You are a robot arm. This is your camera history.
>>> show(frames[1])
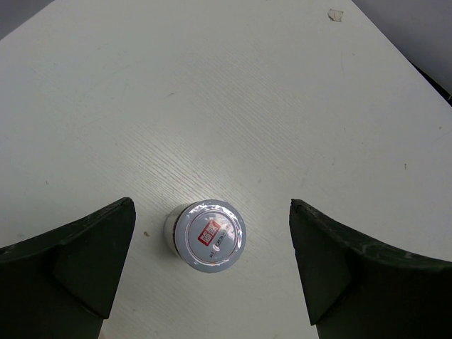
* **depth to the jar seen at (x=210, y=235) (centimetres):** 23.3
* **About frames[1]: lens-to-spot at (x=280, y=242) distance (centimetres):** 35.6
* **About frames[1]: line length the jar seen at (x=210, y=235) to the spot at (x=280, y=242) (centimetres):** 15.2
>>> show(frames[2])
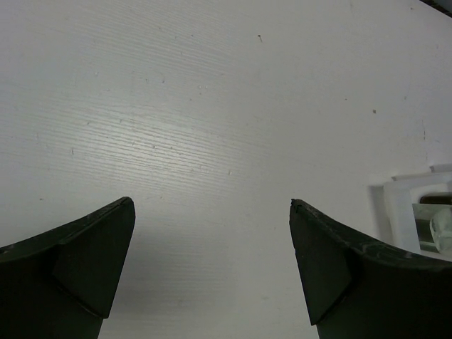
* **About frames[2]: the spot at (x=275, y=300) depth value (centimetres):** 33.4
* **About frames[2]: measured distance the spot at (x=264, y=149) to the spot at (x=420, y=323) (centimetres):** 29.6
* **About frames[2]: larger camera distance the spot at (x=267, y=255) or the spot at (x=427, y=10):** spot at (x=427, y=10)
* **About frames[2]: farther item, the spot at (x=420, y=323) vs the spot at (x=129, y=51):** spot at (x=129, y=51)
